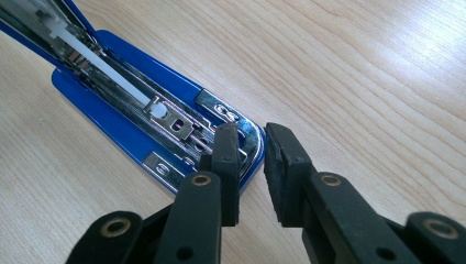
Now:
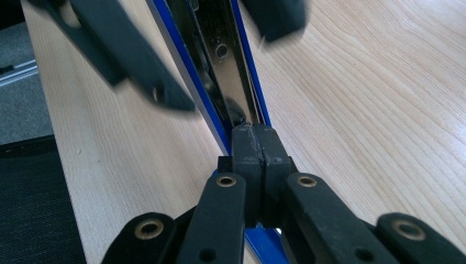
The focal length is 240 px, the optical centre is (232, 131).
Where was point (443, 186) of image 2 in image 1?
[281, 31]
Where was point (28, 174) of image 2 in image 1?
out of view
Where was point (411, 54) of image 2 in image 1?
out of view
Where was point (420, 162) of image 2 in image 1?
[261, 17]
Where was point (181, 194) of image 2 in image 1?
[32, 104]
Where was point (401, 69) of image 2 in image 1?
out of view
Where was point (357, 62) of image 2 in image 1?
out of view
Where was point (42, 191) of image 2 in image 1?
out of view
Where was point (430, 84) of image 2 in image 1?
out of view
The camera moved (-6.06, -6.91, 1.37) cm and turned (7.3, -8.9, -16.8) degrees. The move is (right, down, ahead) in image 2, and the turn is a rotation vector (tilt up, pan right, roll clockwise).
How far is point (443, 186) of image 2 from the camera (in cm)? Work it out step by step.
Match in image 1: (281, 31)
Lens distortion: small
With the camera's turn undone = (281, 31) rotated by (-7.3, 8.9, 16.8) degrees = (341, 84)
Disparity in x = 341 - 443 = -102 px
Pixels from centre = 341 - 232 = 109 px
Depth = (focal length * move right - pixels from centre * move ahead) / disparity = (240 * (-6.06) - 109 * 1.37) / (-102) = (-1454.4 - 149.33) / (-102) = -1603.73 / (-102) = 15.7 cm
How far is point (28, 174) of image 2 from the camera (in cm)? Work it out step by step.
Match in image 1: out of view, so can't triangulate
Depth by eye: about 19.6 cm
